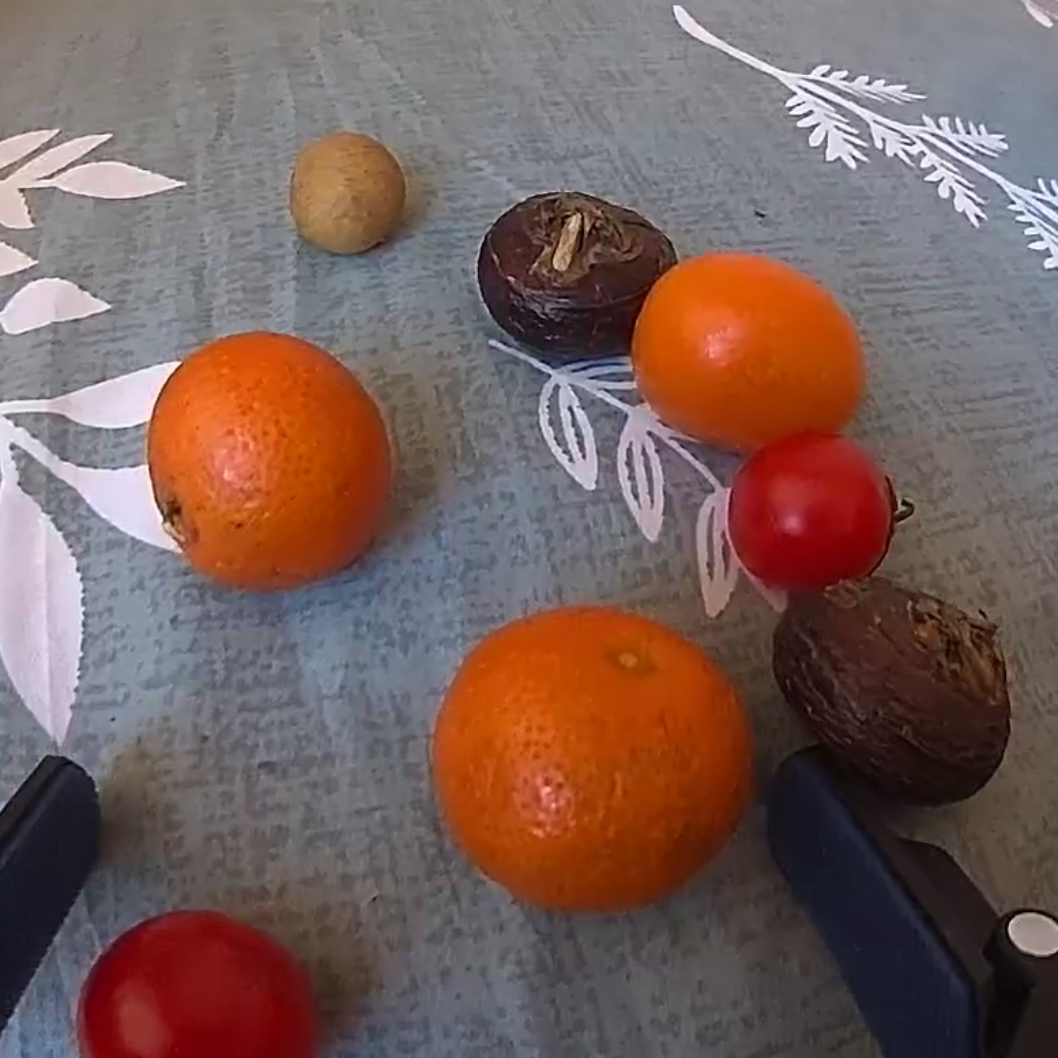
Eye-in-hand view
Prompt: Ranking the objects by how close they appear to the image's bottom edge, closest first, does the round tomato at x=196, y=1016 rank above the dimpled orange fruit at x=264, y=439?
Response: yes

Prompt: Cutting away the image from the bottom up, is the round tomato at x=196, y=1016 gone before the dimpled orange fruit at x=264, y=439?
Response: yes

